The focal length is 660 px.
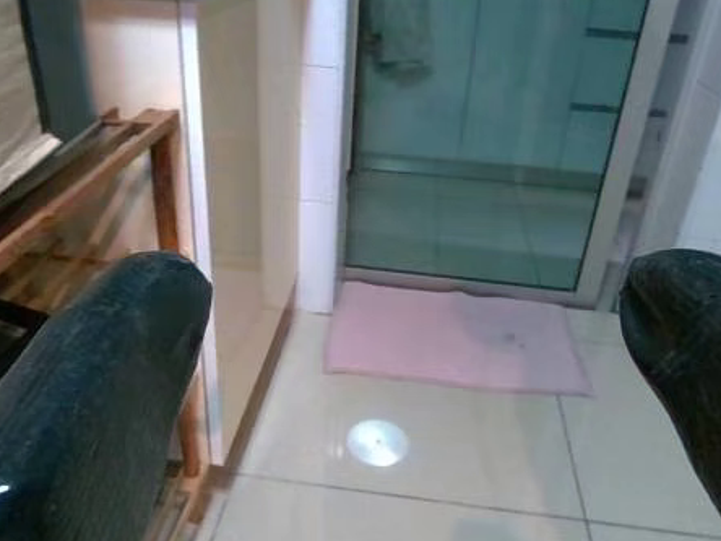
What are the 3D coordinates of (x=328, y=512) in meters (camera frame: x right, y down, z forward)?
(-0.047, 0.361, 1.013)

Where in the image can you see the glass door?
(505,86)

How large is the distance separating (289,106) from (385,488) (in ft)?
2.097

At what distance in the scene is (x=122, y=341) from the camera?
0.240ft

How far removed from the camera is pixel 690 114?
1199 millimetres

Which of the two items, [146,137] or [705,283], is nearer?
[705,283]

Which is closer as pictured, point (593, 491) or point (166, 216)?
point (166, 216)

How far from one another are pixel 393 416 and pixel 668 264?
110.5cm

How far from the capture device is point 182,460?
962 millimetres

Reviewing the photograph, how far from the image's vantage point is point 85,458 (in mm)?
64

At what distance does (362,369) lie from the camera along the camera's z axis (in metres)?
1.265

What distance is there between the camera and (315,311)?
55.50 inches

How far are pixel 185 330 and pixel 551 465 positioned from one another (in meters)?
1.098

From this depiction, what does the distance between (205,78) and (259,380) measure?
67.1 cm

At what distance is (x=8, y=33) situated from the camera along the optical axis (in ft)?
1.420

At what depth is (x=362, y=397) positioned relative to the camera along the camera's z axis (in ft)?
3.963

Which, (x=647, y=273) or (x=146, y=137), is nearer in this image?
(x=647, y=273)

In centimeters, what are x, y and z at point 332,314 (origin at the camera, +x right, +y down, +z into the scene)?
(-5.9, 9.0, 140.8)
